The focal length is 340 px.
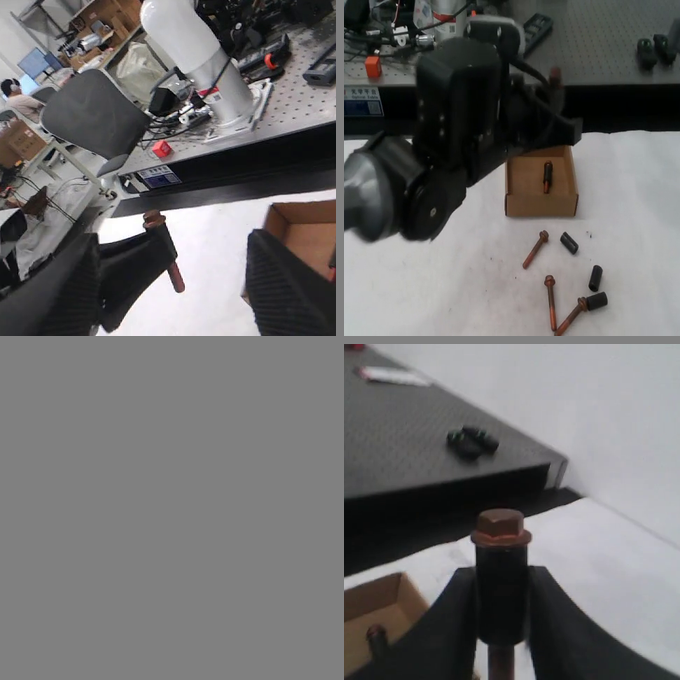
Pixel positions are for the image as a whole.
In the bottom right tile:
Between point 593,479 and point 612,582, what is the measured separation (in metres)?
0.26

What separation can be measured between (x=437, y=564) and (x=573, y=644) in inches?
12.87

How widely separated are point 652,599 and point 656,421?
28.5 cm

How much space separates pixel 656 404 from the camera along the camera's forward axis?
557 millimetres

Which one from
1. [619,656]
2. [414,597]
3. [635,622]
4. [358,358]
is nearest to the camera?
[619,656]

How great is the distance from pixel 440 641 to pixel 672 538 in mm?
586

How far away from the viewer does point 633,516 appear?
60.0 cm

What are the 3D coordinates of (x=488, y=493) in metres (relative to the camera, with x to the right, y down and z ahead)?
(-0.036, -0.029, 0.534)

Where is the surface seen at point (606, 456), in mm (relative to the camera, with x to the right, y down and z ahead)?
(172, -100, 635)

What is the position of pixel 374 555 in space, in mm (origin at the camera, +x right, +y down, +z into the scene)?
(-152, 47, 380)

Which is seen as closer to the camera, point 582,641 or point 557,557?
point 582,641

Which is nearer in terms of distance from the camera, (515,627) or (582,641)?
(582,641)

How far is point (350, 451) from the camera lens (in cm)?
47.8

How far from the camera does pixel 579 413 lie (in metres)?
0.65

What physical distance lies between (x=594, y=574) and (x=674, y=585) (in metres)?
0.12

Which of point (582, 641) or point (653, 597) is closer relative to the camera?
point (582, 641)

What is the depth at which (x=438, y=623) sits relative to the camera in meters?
0.08

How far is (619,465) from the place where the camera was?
625 millimetres

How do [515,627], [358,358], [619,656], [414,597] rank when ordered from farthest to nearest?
[358,358] → [414,597] → [515,627] → [619,656]

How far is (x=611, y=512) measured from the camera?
57.1 centimetres

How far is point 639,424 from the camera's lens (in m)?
0.58

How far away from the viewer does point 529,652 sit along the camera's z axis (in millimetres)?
347

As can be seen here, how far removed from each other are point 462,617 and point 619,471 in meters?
0.59
